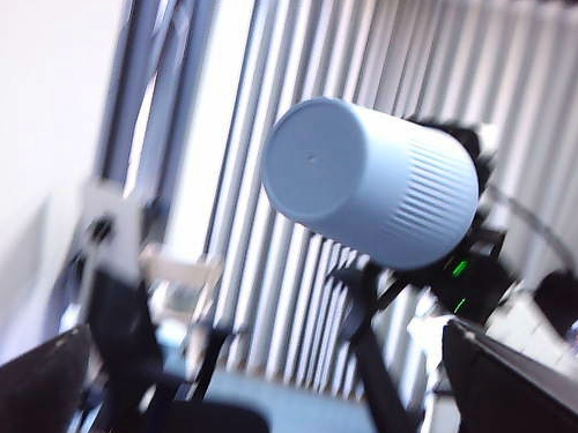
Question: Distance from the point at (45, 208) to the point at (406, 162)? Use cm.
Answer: 118.8 centimeters or so.

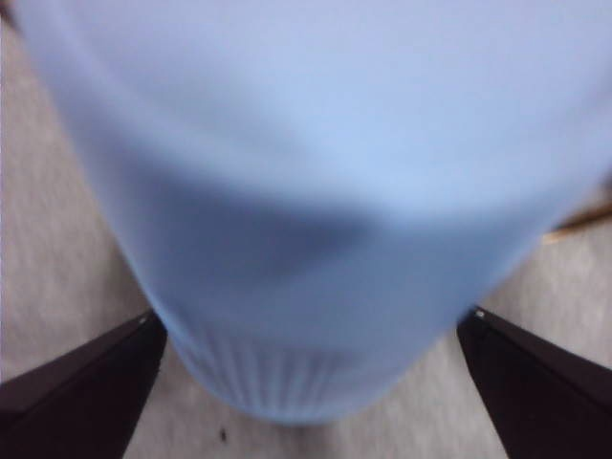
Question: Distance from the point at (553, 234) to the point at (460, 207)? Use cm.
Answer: 4.2 centimeters or so.

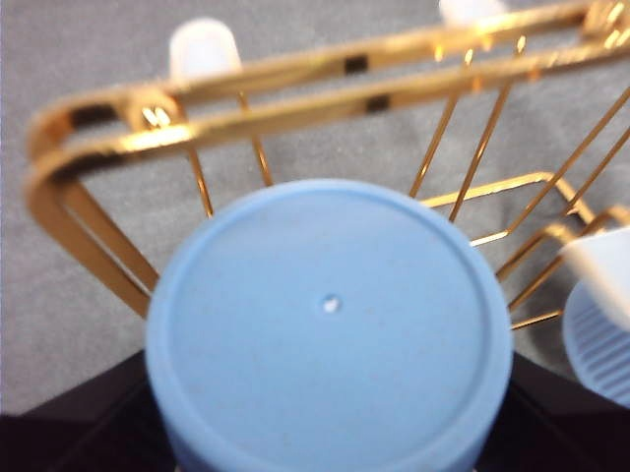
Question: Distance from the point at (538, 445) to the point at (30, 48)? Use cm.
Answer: 41.8 centimeters or so.

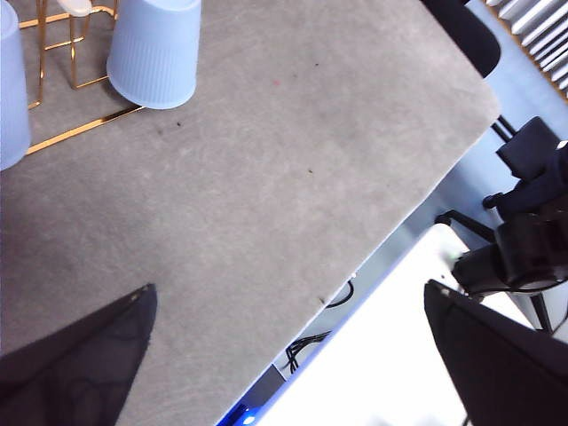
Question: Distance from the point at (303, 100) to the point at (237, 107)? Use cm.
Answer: 10.4 centimeters or so.

